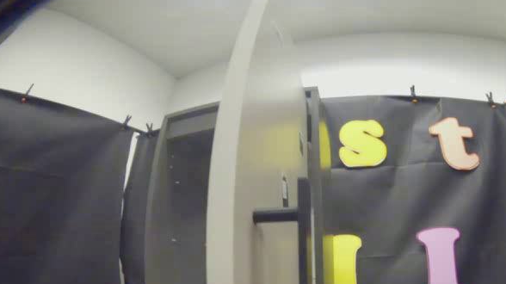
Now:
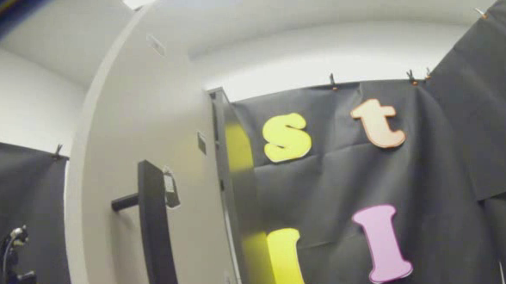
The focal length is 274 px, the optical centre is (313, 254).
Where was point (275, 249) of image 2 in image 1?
[338, 253]
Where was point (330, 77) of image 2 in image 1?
[411, 89]
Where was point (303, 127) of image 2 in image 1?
[380, 136]
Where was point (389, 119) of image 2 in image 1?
[466, 140]
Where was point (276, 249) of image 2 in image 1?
[339, 253]
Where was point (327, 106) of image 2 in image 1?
[406, 117]
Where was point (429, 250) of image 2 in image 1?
[484, 279]
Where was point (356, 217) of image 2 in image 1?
[420, 235]
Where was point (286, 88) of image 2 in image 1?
[368, 93]
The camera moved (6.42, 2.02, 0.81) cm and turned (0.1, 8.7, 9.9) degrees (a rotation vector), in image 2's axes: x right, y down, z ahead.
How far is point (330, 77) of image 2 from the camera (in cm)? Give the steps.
Match in image 1: (411, 89)
Lens distortion: too large to triangulate
Depth ≈ 101.2 cm
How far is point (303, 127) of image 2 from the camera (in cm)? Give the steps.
Match in image 1: (380, 136)
Lens distortion: too large to triangulate
Depth ≈ 99.2 cm
